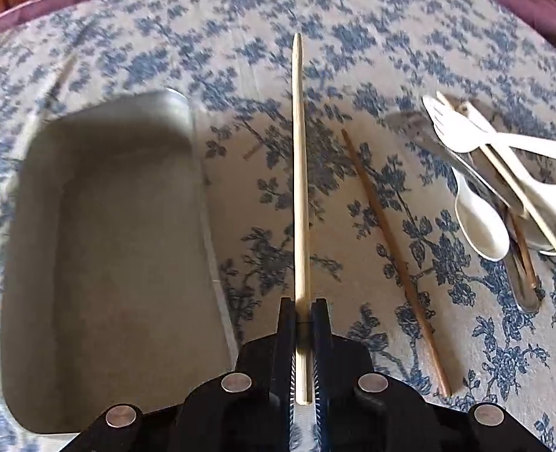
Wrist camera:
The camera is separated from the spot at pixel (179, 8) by 0.43 metres.
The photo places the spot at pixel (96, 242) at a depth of 0.23 metres.
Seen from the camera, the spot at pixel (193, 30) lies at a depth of 0.39 metres.
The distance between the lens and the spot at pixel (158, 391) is 0.18 metres.
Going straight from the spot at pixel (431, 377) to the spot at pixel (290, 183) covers 0.16 metres.
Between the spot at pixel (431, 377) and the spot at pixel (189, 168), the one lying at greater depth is the spot at pixel (189, 168).
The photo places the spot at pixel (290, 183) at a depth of 0.26 metres.
